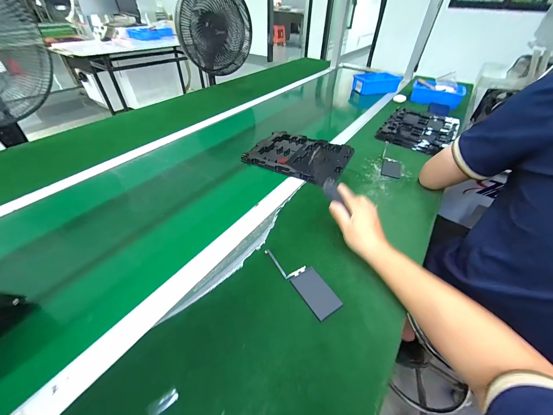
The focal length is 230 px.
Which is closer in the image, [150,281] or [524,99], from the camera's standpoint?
[524,99]

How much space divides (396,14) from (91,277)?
2.00 metres

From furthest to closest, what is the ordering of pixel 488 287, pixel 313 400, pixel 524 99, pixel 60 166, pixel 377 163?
pixel 60 166 → pixel 377 163 → pixel 488 287 → pixel 524 99 → pixel 313 400

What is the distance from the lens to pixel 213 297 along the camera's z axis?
0.37 m

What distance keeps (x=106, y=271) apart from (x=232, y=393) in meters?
0.32

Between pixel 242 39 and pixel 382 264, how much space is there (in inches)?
49.03

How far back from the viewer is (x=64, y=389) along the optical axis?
284mm

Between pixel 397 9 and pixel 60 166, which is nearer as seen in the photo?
pixel 60 166

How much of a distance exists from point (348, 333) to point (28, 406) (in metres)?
0.40

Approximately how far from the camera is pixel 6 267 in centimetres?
41.2

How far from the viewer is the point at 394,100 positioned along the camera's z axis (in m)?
1.07

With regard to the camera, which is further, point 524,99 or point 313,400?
point 524,99

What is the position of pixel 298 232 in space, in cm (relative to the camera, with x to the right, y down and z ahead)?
(4.4, 5.0, 47.6)

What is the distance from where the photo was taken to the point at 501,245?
0.40 meters

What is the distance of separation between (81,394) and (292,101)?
1.13 metres

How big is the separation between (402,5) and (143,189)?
1.76 metres

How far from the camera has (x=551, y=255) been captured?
34.6 centimetres

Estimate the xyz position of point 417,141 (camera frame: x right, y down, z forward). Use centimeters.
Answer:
(45.5, -21.3, 76.0)

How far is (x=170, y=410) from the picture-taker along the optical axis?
272 mm

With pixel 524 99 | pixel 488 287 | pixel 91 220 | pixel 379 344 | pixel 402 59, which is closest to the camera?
pixel 379 344

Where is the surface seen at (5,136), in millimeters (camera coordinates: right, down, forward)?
(-940, -246, 815)

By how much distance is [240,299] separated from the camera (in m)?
0.37

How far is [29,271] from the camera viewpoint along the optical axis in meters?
0.42
